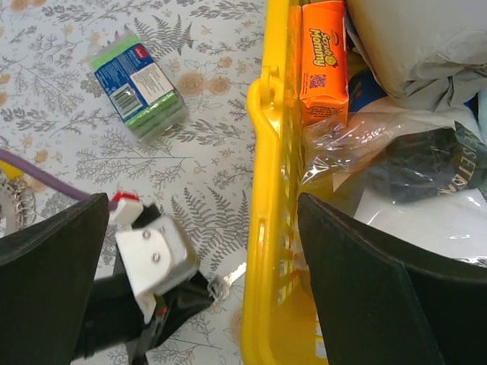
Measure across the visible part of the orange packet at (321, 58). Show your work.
Physical size ≈ 10.7 cm
Edge pixels: (320, 3), (324, 118)
Apparent size = √((324 − 320)² + (118 − 3)²) = 115 px
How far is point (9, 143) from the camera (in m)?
0.519
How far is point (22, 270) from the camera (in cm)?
8.1
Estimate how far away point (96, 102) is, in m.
0.512
